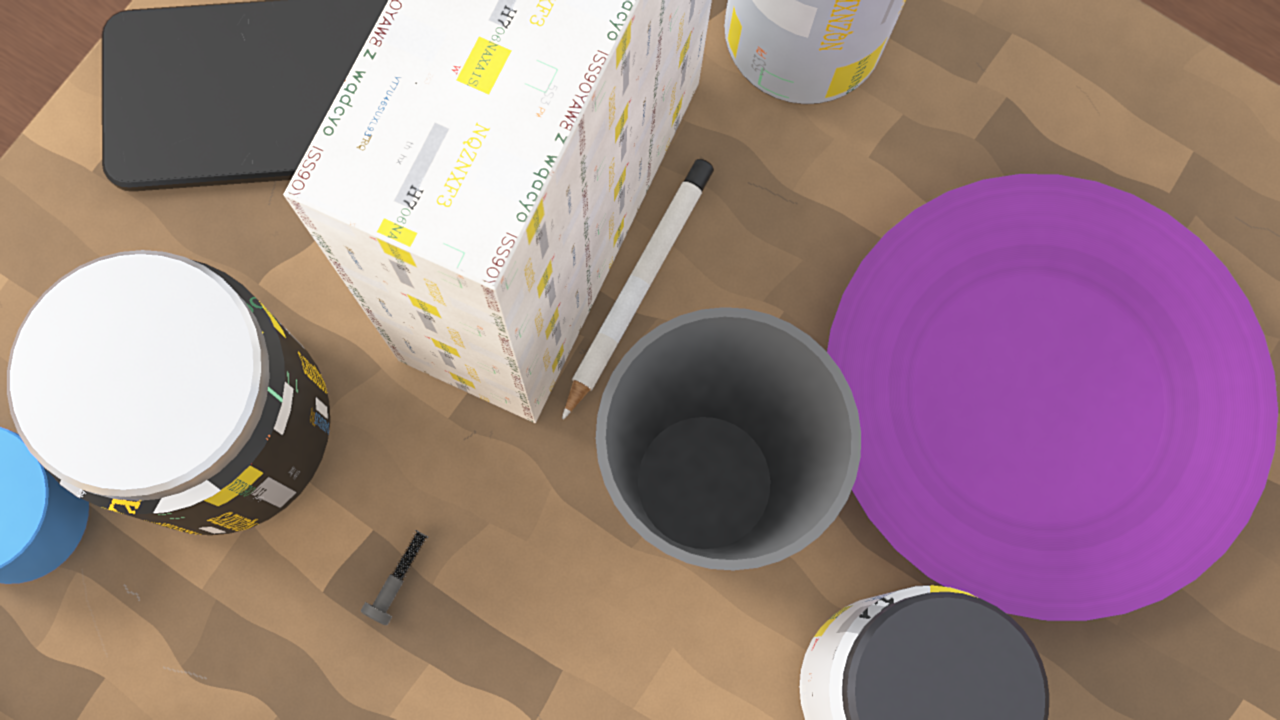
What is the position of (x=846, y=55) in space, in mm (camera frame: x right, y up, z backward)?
(78, 115, -519)

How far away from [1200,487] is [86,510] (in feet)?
1.383

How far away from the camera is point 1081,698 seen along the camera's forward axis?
20.36 inches

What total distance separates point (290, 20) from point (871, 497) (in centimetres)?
30.0

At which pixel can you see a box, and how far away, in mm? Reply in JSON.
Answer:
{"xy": [495, 174], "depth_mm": 349}

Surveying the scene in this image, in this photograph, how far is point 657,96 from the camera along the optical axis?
46.9cm

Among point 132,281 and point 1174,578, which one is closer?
point 132,281

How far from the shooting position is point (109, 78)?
553mm

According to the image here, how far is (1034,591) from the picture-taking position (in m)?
0.510

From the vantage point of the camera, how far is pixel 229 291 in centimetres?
43.9

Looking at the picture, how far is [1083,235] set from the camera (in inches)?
21.42

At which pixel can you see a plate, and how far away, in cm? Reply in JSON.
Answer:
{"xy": [1055, 396], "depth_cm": 53.8}

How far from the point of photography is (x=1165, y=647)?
1.712 feet

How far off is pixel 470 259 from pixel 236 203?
24.2 centimetres

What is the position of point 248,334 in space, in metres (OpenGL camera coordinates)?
(-0.124, 0.008, -0.436)

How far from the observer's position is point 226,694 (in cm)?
51.0

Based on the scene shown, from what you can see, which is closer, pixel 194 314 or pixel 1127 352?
pixel 194 314

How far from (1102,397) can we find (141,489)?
0.353 meters

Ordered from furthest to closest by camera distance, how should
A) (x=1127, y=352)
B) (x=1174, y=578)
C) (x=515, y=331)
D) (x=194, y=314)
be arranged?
(x=1127, y=352)
(x=1174, y=578)
(x=194, y=314)
(x=515, y=331)
